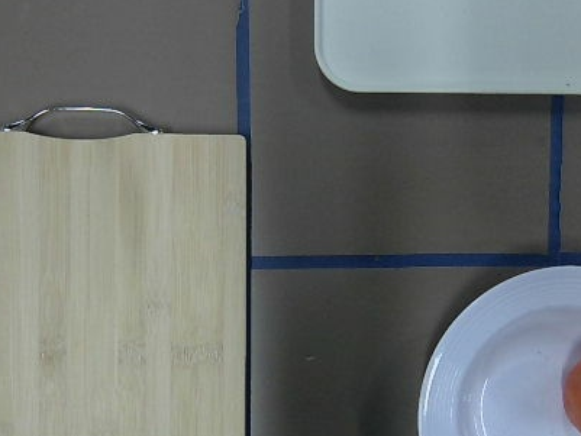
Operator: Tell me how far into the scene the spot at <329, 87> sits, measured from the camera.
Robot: From where the picture was taken, the spot at <329, 87> is about 51.3 cm away.
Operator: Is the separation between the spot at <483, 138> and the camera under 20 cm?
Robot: No.
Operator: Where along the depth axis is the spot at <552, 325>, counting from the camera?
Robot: Relative to the camera, the spot at <552, 325> sits at a depth of 50.6 cm.
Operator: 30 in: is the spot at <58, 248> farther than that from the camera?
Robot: No.
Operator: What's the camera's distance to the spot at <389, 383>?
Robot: The range from the camera to the spot at <389, 383> is 51.5 cm.
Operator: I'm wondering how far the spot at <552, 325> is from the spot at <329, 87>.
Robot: Straight-line distance, the spot at <329, 87> to the spot at <552, 325>: 24.8 cm.
